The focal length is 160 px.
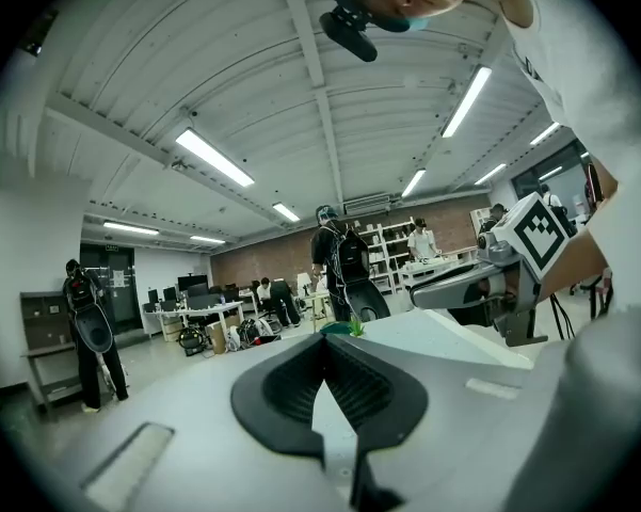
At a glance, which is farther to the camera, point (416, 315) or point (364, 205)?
point (364, 205)

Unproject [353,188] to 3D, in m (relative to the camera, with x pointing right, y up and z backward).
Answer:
(0.790, 1.628, -3.658)

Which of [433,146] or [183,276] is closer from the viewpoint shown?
[433,146]

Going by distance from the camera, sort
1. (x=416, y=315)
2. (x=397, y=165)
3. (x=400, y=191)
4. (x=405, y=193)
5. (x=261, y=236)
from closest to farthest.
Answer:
(x=416, y=315) → (x=397, y=165) → (x=405, y=193) → (x=400, y=191) → (x=261, y=236)

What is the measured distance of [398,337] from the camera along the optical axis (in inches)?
20.99

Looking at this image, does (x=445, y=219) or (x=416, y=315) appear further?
(x=445, y=219)

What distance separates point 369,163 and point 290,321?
350.7cm

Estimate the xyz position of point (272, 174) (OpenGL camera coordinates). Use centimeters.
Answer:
(-82.4, 140.3, -254.1)

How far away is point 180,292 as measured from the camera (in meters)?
2.70

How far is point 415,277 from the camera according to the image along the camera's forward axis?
2237mm

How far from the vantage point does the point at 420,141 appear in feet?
7.14

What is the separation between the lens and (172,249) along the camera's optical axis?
3668 mm

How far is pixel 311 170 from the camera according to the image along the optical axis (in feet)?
8.75

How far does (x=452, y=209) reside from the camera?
4.07 metres

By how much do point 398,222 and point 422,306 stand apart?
4.78 metres

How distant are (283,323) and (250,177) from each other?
2.75 metres

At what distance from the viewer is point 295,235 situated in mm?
4737

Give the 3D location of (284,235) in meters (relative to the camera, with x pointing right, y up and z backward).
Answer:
(-1.091, 0.629, -4.763)

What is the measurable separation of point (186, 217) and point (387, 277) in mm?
5169

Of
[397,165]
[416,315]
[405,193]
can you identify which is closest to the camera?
[416,315]

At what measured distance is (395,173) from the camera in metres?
3.22

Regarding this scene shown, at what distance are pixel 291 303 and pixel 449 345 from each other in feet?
10.06

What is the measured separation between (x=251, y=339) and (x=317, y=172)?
3.08m
